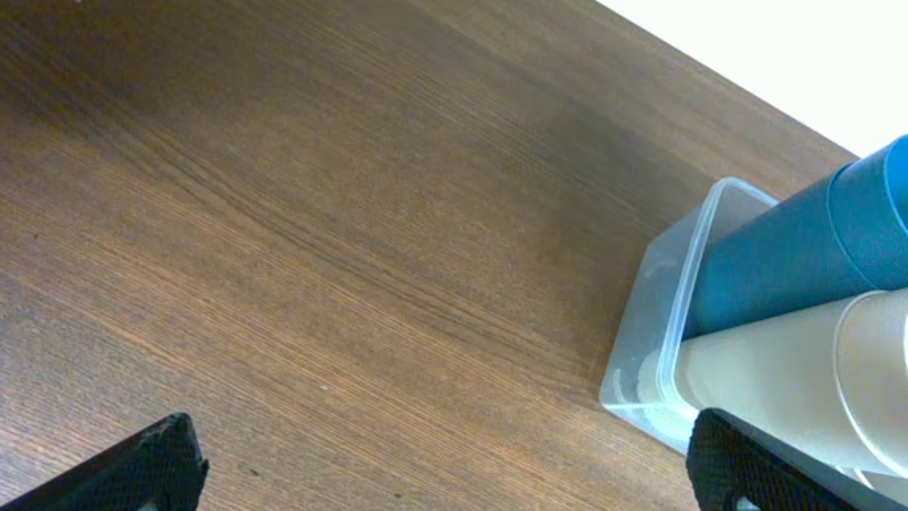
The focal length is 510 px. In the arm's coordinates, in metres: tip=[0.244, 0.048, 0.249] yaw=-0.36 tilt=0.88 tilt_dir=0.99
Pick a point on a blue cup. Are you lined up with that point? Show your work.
Blue cup: pixel (853, 238)
Going straight down, the gripper lands at: (340, 461)
Error right in the image ≈ 0.242 m
Error up in the image ≈ 0.109 m
Image right, in the arm's axes = (cos(yaw), sin(yaw)) = (cos(-0.36), sin(-0.36)) = (0.936, -0.352)
Image up, in the arm's axes = (-sin(yaw), cos(yaw)) = (0.352, 0.936)
Move = error right × image right + error up × image up = 0.242 × (0.936, -0.352) + 0.109 × (0.352, 0.936) = (0.265, 0.017) m
Goal = tip + move = (0.244, 0.048) + (0.265, 0.017) = (0.509, 0.065) m
Length of the move = √(0.265² + 0.017²) = 0.266 m
Lined up (within 0.02 m)? 0.266 ≥ 0.02, so no
